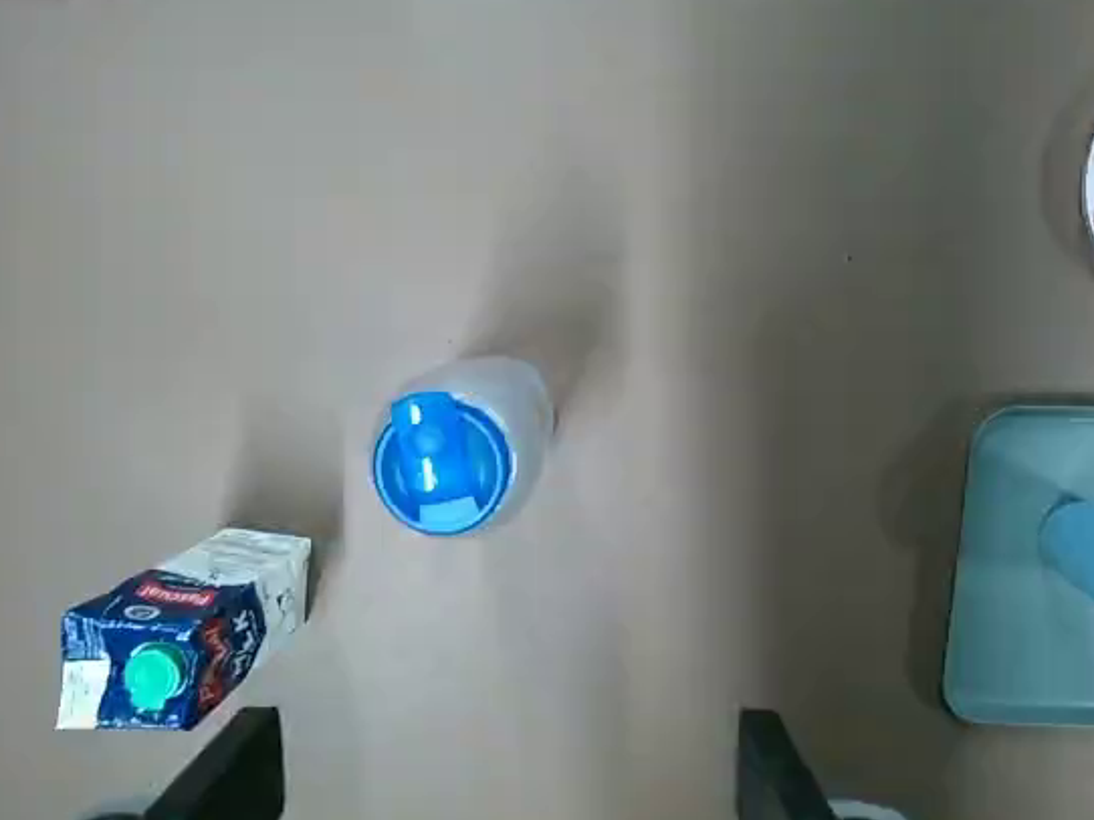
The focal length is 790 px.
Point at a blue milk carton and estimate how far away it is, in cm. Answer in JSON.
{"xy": [156, 649], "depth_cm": 43.0}
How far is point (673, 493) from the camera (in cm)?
60.2
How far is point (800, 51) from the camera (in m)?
0.55
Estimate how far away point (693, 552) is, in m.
0.61
